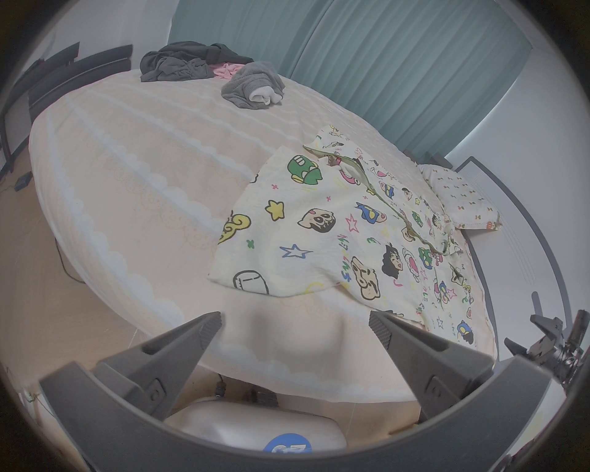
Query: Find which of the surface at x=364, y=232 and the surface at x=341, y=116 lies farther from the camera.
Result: the surface at x=341, y=116
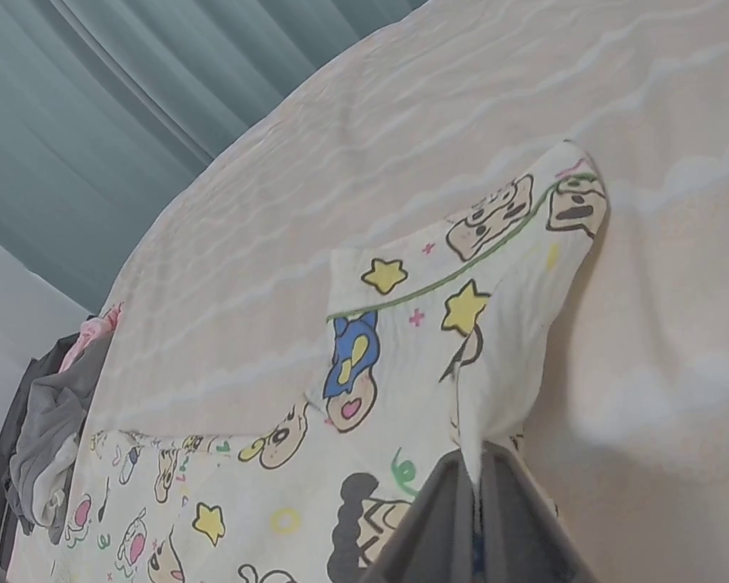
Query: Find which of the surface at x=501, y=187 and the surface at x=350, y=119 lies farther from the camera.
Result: the surface at x=350, y=119
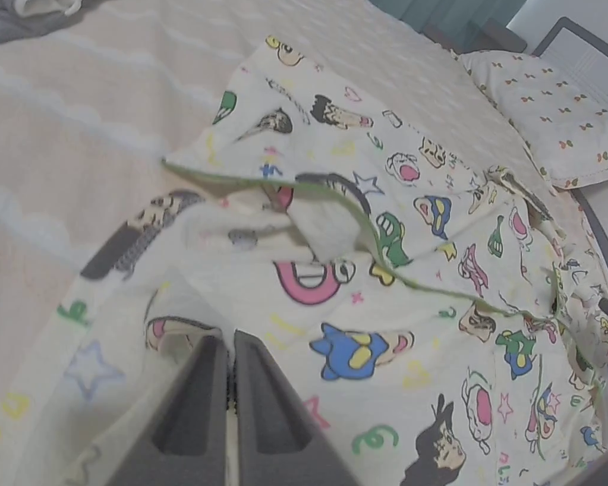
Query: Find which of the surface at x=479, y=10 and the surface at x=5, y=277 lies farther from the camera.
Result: the surface at x=479, y=10
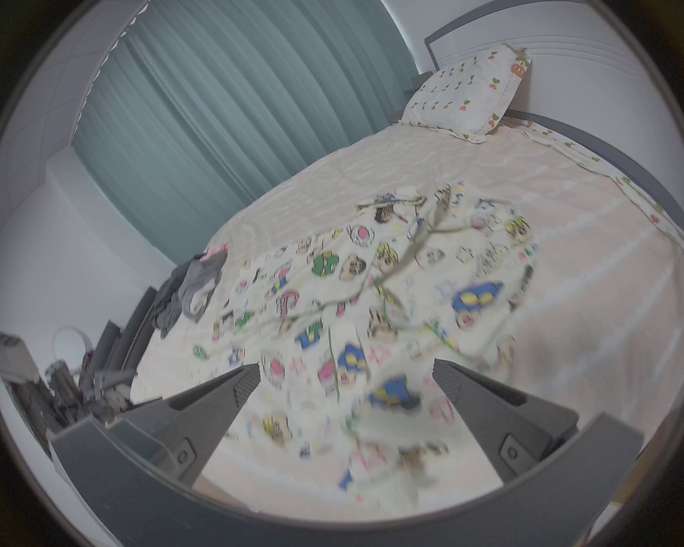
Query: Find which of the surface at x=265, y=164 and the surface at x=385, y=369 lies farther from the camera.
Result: the surface at x=265, y=164
